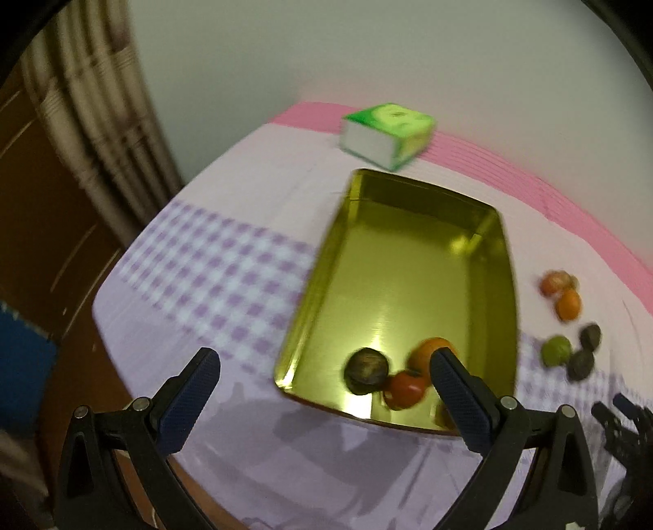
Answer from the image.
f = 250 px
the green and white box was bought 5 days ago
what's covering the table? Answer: it's covered with a pink, white and purple cloth that has a checked section.
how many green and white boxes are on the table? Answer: just one
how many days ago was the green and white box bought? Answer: it was bought 5 days ago.
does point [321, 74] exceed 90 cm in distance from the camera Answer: no
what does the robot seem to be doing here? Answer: sorting fruit or veg with a tray
